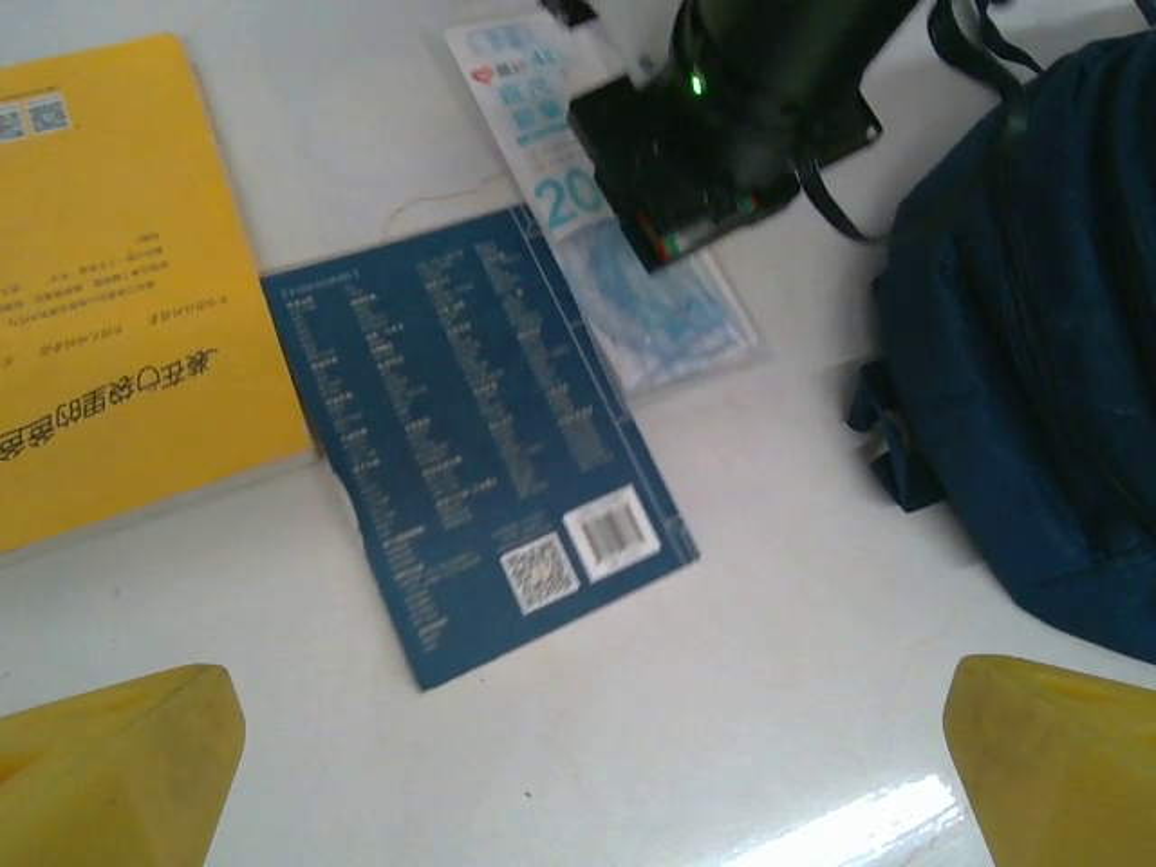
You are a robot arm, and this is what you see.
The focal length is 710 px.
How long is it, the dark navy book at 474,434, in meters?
0.186 m

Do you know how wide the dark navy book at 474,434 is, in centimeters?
12.5 cm

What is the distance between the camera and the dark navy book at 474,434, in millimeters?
305 mm

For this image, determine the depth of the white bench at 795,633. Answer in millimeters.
308 mm

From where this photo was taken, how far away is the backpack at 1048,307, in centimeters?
28.3 cm

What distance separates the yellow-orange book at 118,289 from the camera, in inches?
11.5 in

